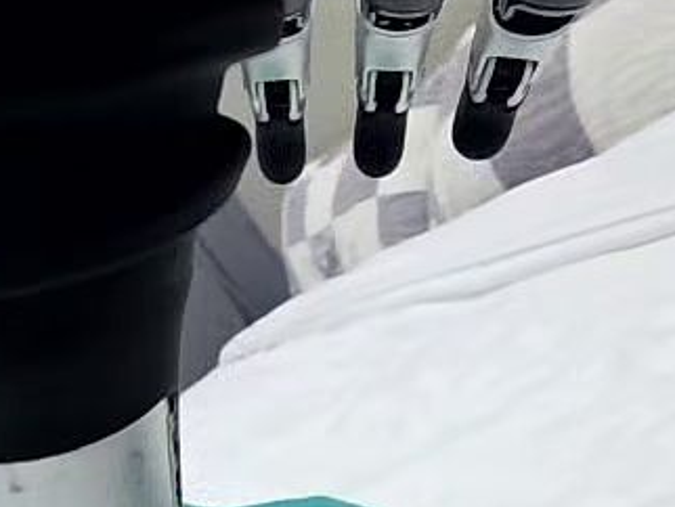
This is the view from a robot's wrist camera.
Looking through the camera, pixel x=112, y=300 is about 59 mm away.
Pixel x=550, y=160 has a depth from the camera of 658 mm.
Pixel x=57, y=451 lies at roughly 61 mm from the camera.
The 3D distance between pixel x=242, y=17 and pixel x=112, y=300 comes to 29 mm.
